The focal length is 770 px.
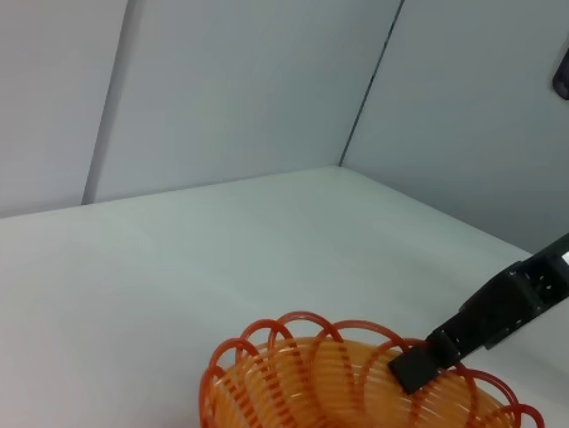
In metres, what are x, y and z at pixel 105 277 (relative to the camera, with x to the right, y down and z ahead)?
(-0.104, 0.037, 0.445)

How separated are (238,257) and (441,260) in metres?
0.22

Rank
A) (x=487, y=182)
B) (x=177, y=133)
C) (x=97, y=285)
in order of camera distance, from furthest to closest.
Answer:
(x=487, y=182)
(x=177, y=133)
(x=97, y=285)

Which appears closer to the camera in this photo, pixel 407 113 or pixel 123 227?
pixel 123 227

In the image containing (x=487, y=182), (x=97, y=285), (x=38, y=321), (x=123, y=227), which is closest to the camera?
(x=38, y=321)

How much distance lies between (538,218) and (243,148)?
32.1 centimetres

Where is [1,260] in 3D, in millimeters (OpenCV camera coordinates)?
(-156, 25, 424)

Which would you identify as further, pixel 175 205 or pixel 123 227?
pixel 175 205

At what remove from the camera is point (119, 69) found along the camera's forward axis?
0.50 m

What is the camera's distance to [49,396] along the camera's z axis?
32.9 cm

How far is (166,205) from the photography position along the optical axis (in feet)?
1.91

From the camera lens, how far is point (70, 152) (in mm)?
499

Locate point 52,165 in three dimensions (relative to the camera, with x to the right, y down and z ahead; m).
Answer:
(-0.148, -0.031, 0.491)

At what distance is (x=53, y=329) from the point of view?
377 millimetres

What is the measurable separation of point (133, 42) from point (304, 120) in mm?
279

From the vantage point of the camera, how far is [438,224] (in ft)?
2.55

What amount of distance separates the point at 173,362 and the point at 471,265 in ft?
1.23

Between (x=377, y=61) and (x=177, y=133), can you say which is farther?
(x=377, y=61)

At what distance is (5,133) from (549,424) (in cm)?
35.8

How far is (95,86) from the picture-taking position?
489 millimetres

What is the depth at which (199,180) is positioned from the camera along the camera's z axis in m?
0.65

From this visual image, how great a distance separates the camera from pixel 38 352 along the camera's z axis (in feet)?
1.17

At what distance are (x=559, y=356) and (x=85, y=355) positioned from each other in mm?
351
